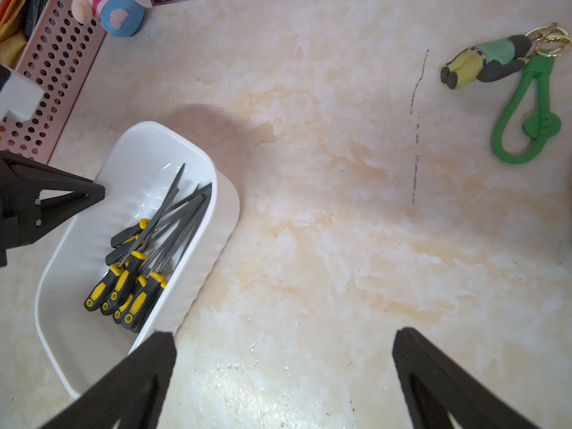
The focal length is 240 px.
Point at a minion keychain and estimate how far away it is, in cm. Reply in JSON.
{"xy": [488, 61], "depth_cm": 19.7}
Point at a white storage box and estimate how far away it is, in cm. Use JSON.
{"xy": [86, 343], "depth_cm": 26.1}
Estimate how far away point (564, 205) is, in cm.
18.1
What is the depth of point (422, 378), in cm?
7.9
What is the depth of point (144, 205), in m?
0.316
